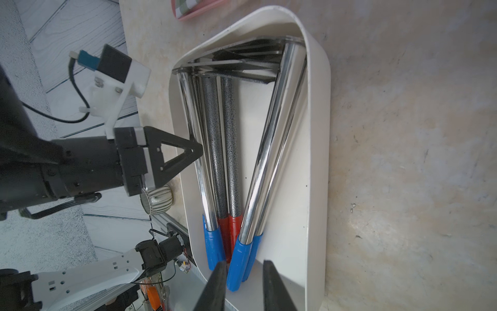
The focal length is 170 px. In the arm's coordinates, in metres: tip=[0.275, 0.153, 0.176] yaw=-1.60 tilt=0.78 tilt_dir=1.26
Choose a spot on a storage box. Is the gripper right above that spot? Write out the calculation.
Storage box: pixel (294, 240)
Spot straight below the gripper: (341, 182)
Error right in the image ≈ -0.053 m
Error up in the image ≈ -0.103 m
Image right, in the arm's axes = (cos(yaw), sin(yaw)) = (cos(-1.60), sin(-1.60)) = (-0.029, -1.000)
Image up, in the arm's axes = (-sin(yaw), cos(yaw)) = (1.000, -0.029)
Move = error right × image right + error up × image up = -0.053 × (-0.029, -1.000) + (-0.103) × (1.000, -0.029) = (-0.101, 0.056) m
Goal = tip + move = (0.275, 0.153) + (-0.101, 0.056) = (0.174, 0.209) m
Distance to move = √((-0.101)² + 0.056²) = 0.115 m
Lined up (within 0.02 m)? 0.115 ≥ 0.02, so no
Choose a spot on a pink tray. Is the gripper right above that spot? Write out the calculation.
Pink tray: pixel (195, 11)
Spot straight below the gripper: (341, 182)
Error right in the image ≈ -0.267 m
Error up in the image ≈ 0.236 m
Image right, in the arm's axes = (cos(yaw), sin(yaw)) = (cos(-1.60), sin(-1.60)) = (-0.029, -1.000)
Image up, in the arm's axes = (-sin(yaw), cos(yaw)) = (1.000, -0.029)
Move = error right × image right + error up × image up = -0.267 × (-0.029, -1.000) + 0.236 × (1.000, -0.029) = (0.244, 0.260) m
Goal = tip + move = (0.275, 0.153) + (0.244, 0.260) = (0.519, 0.413) m
Distance to move = √(0.244² + 0.260²) = 0.357 m
Lined up (within 0.02 m)? 0.357 ≥ 0.02, so no
